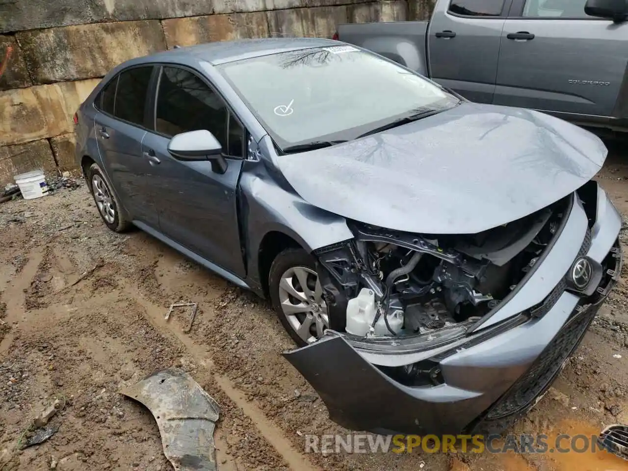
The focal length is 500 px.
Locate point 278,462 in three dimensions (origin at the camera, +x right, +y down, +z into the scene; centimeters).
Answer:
(-17, 109, 239)

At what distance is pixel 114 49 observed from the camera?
7102mm

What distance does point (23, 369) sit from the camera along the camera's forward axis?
3.23 metres

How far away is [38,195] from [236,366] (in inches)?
191

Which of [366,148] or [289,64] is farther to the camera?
[289,64]

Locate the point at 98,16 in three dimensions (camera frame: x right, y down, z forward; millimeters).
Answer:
(-2961, -3008, 6855)

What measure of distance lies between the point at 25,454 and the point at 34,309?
1.62m

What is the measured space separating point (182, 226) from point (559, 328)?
257 centimetres

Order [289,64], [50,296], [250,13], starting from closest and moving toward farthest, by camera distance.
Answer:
[289,64], [50,296], [250,13]

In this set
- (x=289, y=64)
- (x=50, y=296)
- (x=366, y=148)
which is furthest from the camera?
(x=50, y=296)

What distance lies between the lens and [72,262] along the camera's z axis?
4.66 meters

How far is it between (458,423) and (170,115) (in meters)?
2.72

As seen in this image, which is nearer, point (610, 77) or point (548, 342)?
point (548, 342)

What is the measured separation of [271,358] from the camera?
10.0ft

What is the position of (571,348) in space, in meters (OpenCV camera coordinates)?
(1.20, 0.53, 2.32)

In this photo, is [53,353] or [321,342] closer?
[321,342]

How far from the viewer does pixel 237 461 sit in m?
2.43

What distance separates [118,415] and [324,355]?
58.5 inches

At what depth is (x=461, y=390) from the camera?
6.27 ft

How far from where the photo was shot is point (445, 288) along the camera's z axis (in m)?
2.27

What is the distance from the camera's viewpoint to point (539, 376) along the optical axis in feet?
7.17

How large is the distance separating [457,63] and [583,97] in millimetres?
1383

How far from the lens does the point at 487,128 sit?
2805 millimetres
